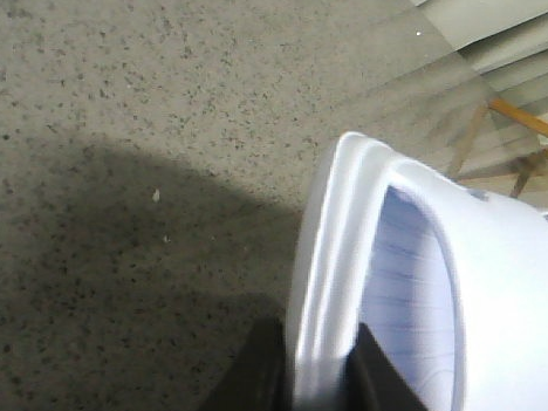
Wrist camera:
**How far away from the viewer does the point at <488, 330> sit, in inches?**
5 in

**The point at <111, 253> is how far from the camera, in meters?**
0.21 m

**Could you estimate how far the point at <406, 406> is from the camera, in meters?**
0.08 m

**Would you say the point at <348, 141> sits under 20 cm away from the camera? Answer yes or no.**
yes

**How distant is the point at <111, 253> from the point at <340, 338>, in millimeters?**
131 mm

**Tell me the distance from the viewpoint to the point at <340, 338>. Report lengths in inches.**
4 in

